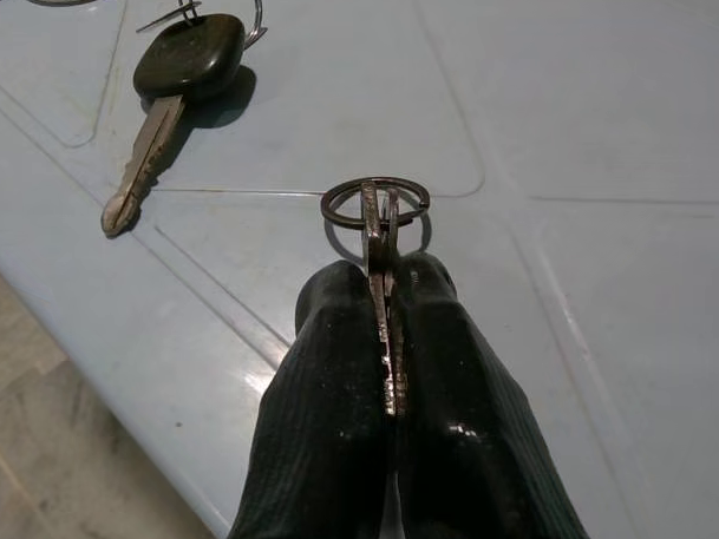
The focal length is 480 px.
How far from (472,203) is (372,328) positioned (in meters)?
0.060

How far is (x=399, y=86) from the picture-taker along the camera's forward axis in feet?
0.485

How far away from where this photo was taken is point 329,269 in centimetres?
10.9

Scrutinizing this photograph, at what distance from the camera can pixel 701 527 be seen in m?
0.082

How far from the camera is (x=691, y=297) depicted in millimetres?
108

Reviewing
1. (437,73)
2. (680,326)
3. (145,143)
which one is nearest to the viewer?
(680,326)

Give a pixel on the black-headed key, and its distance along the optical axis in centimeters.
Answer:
[170,96], 13.3 centimeters

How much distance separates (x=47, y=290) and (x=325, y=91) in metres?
0.094

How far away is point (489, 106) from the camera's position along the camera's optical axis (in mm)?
143

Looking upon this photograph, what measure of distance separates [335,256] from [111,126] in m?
0.079

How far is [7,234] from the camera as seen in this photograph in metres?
0.114

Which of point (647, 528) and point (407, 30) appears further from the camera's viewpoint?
point (407, 30)

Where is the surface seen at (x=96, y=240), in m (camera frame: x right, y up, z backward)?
(-0.064, 0.007, -0.114)

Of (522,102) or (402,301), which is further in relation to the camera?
(522,102)

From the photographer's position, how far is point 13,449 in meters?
0.780

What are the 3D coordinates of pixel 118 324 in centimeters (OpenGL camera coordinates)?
(-5.1, -1.2, -10.1)

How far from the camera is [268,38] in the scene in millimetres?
161

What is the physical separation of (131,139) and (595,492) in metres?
0.140
